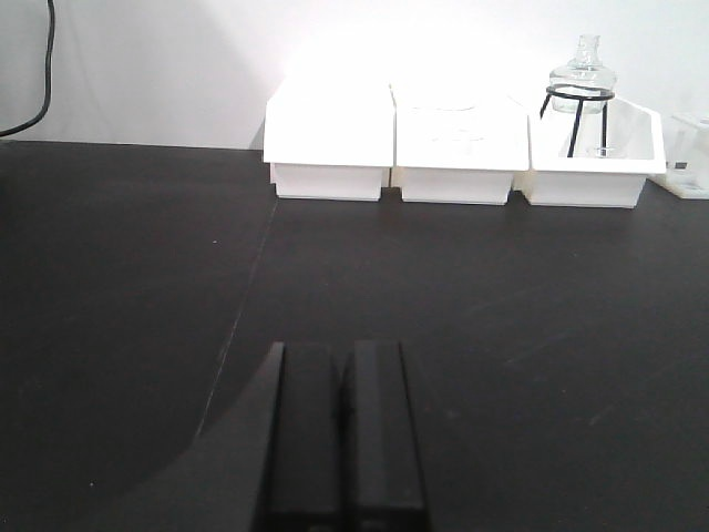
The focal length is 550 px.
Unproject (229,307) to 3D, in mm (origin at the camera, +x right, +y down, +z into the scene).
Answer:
(-91, 55, 452)

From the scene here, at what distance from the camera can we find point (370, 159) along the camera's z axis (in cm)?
63.8

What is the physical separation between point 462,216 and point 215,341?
346mm

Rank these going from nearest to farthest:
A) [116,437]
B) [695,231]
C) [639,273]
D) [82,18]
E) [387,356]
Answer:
[387,356], [116,437], [639,273], [695,231], [82,18]

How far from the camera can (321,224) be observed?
23.93 inches

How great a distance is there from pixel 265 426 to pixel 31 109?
897 millimetres

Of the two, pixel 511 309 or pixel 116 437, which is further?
pixel 511 309

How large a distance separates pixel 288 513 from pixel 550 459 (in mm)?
290

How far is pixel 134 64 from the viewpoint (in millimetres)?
803

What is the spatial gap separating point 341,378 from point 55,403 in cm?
31.1

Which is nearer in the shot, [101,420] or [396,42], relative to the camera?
[101,420]

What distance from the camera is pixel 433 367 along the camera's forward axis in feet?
1.28

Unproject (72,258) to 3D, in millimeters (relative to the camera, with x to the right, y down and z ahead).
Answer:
(-252, 16, 519)

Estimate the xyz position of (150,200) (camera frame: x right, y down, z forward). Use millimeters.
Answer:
(-226, -50, 655)

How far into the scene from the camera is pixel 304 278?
0.50 m

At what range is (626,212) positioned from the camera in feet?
2.17

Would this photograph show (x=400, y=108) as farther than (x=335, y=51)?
No

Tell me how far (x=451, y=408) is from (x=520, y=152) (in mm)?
382

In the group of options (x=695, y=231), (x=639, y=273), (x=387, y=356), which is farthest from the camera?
(x=695, y=231)

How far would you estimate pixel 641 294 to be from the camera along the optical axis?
49.0 centimetres

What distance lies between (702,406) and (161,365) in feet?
1.20

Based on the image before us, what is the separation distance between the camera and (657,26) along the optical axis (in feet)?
2.53

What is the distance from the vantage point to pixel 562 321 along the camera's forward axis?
17.60 inches
